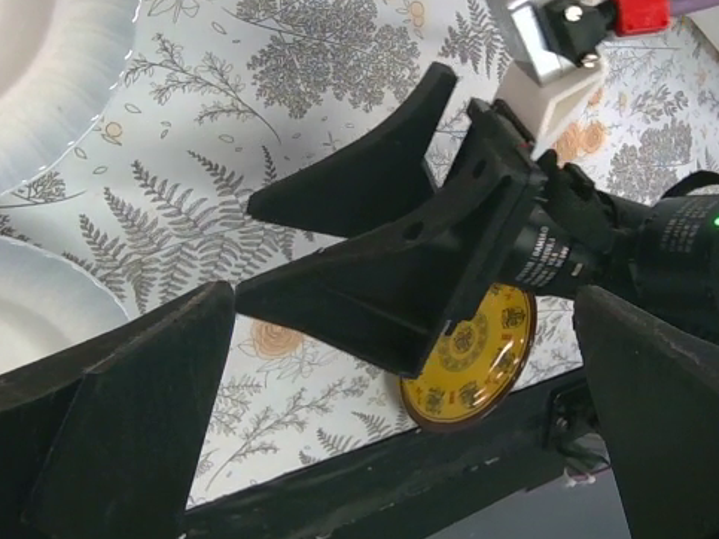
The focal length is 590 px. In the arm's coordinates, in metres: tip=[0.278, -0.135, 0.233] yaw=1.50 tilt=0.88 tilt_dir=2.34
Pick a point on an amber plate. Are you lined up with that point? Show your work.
Amber plate: pixel (474, 367)
Spot straight below the gripper: (153, 175)
Gap right in the picture ≈ 0.243 m
Gap up in the picture ≈ -0.194 m
Picture right, in the arm's axes = (cos(yaw), sin(yaw)) = (cos(1.50), sin(1.50)) = (0.071, 0.997)
Picture up, in the arm's axes = (-sin(yaw), cos(yaw)) = (-0.997, 0.071)
Move = gap right · picture right + gap up · picture up = 0.243 · (0.071, 0.997) + (-0.194) · (-0.997, 0.071) = (0.211, 0.228) m
Target = tip + move = (0.278, -0.135) + (0.211, 0.228) = (0.489, 0.093) m
Distance to move = √(0.211² + 0.228²) = 0.311 m
Lined up (within 0.02 m)? 0.311 ≥ 0.02, so no
